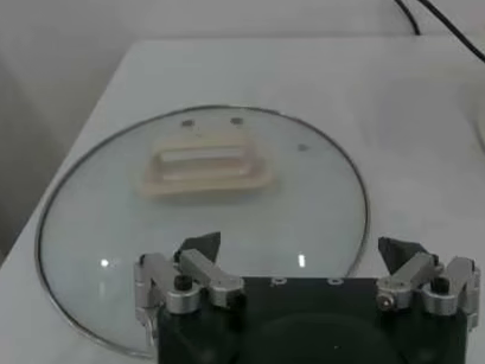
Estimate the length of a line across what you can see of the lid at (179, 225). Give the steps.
True span ≈ 28.2 cm
Opposite edges: (42, 283), (347, 155)
Span in the image = √((347 - 42)² + (283 - 155)²) = 331 px
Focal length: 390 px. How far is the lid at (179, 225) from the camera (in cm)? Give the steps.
Depth = focal length × true span / span in the image = 390 × 28.2 / 331 = 33.2 cm
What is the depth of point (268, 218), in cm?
33.2
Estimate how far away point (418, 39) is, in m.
0.61
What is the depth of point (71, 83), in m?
0.65
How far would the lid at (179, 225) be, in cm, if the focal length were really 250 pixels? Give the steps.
Depth = focal length × true span / span in the image = 250 × 28.2 / 331 = 21.3 cm
